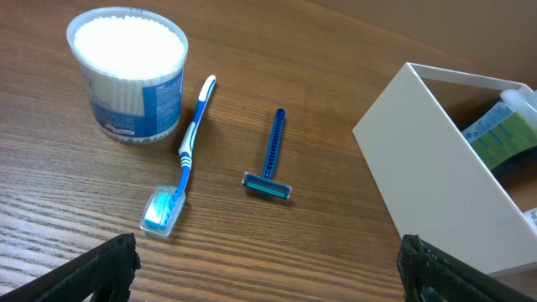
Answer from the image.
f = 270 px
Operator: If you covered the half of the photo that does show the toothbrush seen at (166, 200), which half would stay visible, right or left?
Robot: right
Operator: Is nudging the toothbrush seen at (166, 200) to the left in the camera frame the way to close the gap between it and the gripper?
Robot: no
